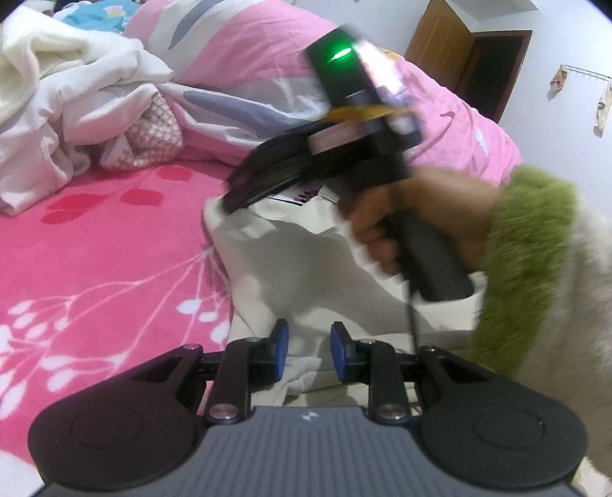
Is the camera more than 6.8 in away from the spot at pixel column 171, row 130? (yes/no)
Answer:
yes
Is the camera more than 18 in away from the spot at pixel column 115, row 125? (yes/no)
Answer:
no
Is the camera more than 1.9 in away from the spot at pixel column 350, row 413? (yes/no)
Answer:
yes
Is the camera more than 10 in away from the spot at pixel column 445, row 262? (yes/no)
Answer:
no
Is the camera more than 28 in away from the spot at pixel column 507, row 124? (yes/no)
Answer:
yes
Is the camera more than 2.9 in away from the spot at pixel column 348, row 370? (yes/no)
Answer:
yes
